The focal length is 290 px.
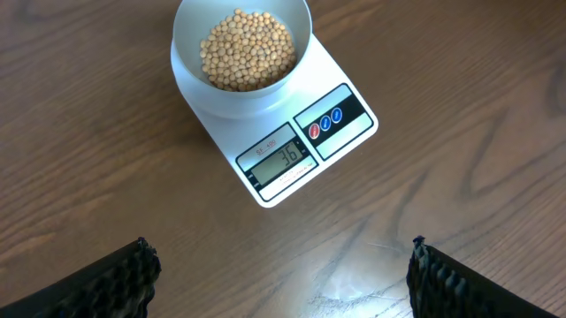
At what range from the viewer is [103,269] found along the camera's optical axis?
0.245 ft

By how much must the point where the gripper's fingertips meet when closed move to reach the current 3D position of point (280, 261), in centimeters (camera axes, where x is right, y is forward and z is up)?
(-0.4, 20.1, -7.2)

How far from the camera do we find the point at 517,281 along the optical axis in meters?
0.289

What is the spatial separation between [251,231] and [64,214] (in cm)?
20.4

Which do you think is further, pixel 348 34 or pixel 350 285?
pixel 348 34

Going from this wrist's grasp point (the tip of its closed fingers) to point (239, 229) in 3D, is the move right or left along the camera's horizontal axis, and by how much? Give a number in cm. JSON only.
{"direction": "left", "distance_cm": 4.7}

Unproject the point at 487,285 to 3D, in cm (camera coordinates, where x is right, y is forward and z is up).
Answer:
(4.9, 6.9, -3.1)

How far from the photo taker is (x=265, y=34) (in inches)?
11.08

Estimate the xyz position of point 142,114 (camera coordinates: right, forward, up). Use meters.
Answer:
(-0.161, 0.322, 0.051)

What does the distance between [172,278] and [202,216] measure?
0.070 metres

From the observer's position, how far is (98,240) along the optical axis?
0.302 m

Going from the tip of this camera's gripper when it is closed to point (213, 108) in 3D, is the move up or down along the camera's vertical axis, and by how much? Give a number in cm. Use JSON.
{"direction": "up", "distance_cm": 8.1}

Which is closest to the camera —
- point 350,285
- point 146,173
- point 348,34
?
point 350,285

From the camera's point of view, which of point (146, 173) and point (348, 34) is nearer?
point (146, 173)

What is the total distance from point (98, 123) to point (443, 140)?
1.261 feet

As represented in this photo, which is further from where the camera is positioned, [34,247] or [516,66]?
[516,66]

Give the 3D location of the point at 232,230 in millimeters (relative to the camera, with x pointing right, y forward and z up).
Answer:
(-56, 302, -75)

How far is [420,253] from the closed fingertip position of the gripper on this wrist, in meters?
0.048

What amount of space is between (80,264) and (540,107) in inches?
20.75

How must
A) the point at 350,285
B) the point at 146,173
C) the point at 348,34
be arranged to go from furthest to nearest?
the point at 348,34
the point at 146,173
the point at 350,285

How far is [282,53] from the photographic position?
27.7 cm

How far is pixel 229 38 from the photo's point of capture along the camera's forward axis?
28.1 cm

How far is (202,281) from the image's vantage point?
0.966 feet

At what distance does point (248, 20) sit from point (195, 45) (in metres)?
0.059

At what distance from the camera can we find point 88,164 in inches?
12.37

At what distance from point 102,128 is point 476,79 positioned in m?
0.426

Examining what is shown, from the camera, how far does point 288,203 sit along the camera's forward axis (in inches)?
12.01
